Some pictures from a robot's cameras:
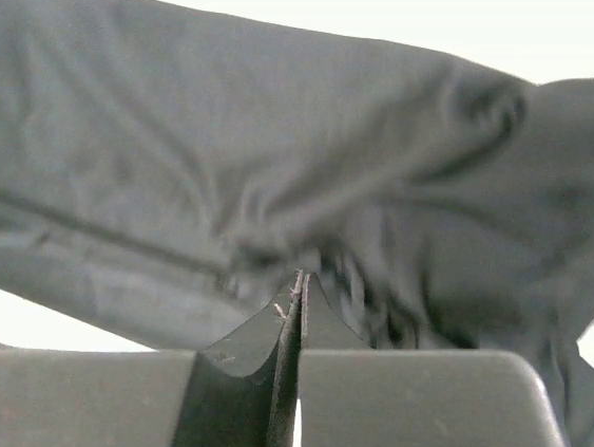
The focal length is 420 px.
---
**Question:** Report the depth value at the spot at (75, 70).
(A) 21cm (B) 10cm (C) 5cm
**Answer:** (A)

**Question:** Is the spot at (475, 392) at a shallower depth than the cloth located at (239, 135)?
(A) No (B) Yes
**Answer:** (B)

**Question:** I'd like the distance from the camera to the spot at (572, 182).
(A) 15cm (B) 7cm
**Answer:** (A)

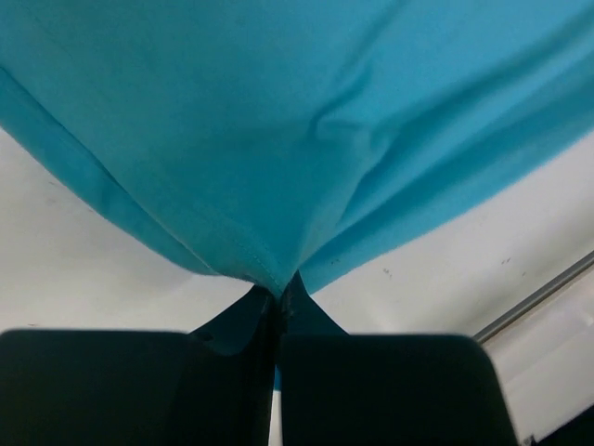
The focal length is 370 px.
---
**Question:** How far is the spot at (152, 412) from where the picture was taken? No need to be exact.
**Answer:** 3cm

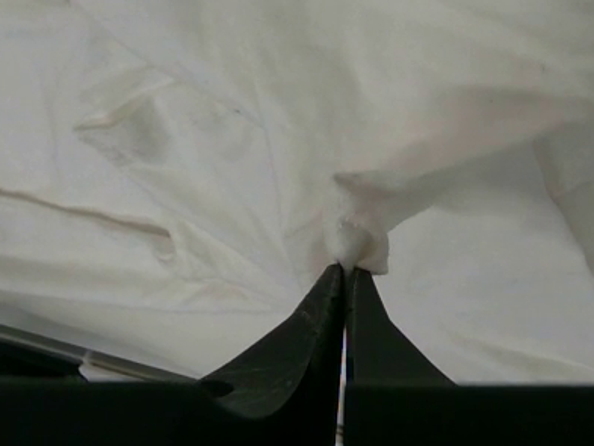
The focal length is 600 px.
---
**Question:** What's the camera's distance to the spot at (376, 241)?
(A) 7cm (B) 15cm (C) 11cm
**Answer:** (B)

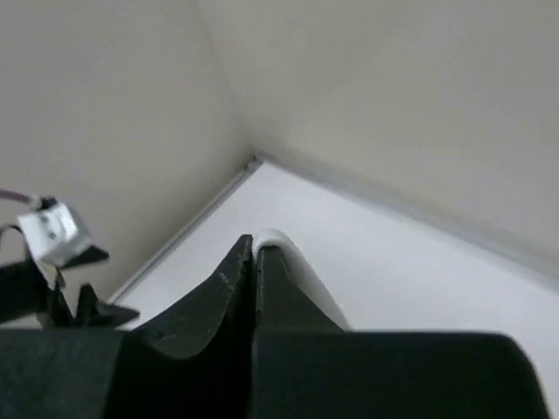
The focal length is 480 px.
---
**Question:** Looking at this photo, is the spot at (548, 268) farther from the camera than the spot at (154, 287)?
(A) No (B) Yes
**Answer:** (A)

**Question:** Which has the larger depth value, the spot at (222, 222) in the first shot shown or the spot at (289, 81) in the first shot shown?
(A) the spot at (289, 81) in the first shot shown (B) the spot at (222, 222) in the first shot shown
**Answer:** (B)

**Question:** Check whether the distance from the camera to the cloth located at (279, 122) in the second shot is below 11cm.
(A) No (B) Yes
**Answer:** (A)

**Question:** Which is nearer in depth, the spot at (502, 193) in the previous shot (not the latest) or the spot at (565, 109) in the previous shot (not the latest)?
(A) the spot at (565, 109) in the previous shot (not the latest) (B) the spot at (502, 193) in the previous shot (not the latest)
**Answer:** (A)

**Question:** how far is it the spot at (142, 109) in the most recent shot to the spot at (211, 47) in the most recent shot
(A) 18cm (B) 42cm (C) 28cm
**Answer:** (A)

